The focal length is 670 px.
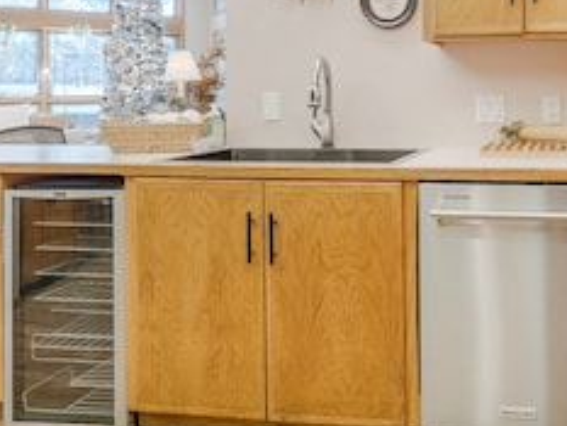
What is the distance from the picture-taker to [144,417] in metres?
2.71

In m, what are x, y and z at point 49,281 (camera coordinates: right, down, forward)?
(-0.78, 0.21, 2.82)

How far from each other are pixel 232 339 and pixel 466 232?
879mm

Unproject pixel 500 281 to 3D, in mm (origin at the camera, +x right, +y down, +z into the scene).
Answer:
(674, 219, 2046)

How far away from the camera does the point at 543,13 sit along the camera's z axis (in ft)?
7.04

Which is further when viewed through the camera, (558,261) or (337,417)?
(337,417)

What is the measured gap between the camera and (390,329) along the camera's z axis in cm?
223

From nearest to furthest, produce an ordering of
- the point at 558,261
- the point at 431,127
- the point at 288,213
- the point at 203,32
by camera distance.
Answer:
1. the point at 558,261
2. the point at 288,213
3. the point at 431,127
4. the point at 203,32

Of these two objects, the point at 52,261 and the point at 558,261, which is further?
the point at 52,261

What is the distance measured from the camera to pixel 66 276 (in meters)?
2.80

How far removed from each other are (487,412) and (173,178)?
1.29 metres

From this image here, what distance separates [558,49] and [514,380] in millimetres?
1264

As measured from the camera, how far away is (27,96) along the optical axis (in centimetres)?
851

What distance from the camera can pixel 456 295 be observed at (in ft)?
6.95

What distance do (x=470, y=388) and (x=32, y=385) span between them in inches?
62.8

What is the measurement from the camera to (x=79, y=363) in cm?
289

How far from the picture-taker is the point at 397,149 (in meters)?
2.76

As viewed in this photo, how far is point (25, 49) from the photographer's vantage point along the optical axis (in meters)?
8.43

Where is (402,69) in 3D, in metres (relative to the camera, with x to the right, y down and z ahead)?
(0.49, -0.60, 2.74)

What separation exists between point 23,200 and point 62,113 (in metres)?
6.22

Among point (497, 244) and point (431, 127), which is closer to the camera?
point (497, 244)

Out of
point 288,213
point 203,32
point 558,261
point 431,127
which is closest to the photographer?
point 558,261

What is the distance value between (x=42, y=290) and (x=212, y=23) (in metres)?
6.42
